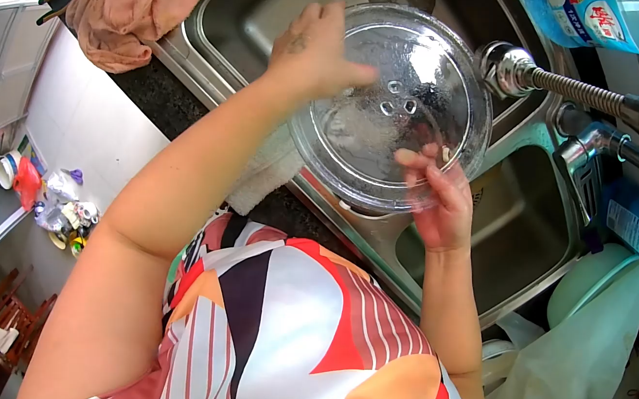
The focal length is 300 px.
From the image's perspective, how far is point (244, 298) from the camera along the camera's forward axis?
17.7 cm

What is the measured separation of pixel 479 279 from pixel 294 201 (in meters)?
0.456

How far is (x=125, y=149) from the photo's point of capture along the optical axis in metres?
1.293

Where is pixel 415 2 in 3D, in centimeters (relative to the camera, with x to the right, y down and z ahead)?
(17.8, -36.7, 44.4)

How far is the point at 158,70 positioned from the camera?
0.311 metres

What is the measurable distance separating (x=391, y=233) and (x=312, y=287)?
0.807 feet

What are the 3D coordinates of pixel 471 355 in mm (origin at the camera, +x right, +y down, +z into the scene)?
(196, 198, 310)

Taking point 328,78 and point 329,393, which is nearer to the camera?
point 329,393

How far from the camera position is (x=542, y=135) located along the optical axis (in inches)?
13.24

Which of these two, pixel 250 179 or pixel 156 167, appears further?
pixel 250 179

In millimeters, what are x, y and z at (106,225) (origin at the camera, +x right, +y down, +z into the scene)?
(-185, 21, 211)

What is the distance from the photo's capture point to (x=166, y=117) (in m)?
0.345

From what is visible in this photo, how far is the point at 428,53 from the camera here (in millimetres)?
302

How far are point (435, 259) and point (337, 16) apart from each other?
0.293m

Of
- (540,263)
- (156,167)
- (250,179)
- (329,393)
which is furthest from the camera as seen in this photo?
(540,263)

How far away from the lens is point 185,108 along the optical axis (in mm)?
339

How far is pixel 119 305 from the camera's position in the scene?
16.5 cm

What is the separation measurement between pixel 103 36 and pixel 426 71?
0.408 metres

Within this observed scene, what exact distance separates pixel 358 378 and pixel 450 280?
0.696 ft

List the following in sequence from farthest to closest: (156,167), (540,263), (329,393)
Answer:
1. (540,263)
2. (156,167)
3. (329,393)

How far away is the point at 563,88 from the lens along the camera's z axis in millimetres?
162

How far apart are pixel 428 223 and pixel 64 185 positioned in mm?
1870
